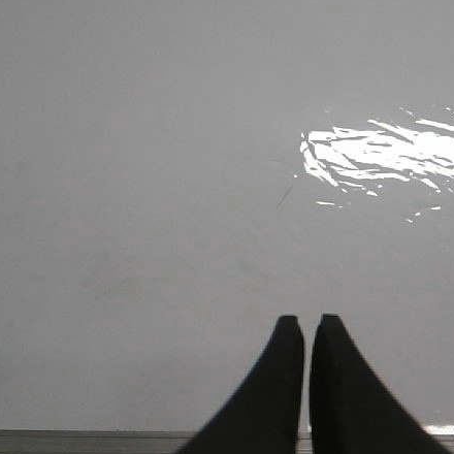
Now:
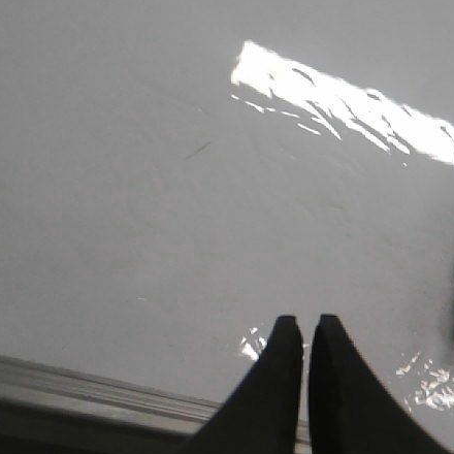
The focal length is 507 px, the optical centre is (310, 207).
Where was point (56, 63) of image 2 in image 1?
[143, 165]
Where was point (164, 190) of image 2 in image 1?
[264, 241]
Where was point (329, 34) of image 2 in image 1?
[368, 58]
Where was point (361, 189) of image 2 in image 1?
[452, 182]
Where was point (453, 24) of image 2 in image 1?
out of view
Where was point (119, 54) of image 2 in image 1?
[191, 139]
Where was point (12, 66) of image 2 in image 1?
[109, 179]
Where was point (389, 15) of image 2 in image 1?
[418, 22]
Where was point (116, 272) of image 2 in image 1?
[243, 330]
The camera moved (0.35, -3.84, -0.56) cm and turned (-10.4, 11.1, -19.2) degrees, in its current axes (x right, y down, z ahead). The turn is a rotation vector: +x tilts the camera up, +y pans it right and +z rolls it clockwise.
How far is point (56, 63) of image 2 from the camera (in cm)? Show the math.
In image 1: (143, 165)
Lens distortion: small
Corrected for the turn = (143, 165) rotated by (10.4, -11.1, 19.2) degrees = (60, -15)
Shift in y = -15 - 63 = -78 px
Pixels from centre = -15 - 207 = -222 px
Depth = (focal length · move down - pixels from centre · move ahead) / shift = (507 · (-3.84) - (-222) · (-0.56)) / (-78) = (-1946.88 - 124.32) / (-78) = -2071.2 / (-78) = 26.6 cm
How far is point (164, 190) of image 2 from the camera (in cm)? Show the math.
In image 1: (264, 241)
Lens distortion: small
Corrected for the turn = (264, 241) rotated by (10.4, -11.1, 19.2) degrees = (169, 115)
Shift in y = 115 - 190 = -75 px
Pixels from centre = 115 - 207 = -92 px
Depth = (focal length · move down - pixels from centre · move ahead) / shift = (507 · (-3.84) - (-92) · (-0.56)) / (-75) = (-1946.88 - 51.52) / (-75) = -1998.4 / (-75) = 26.6 cm
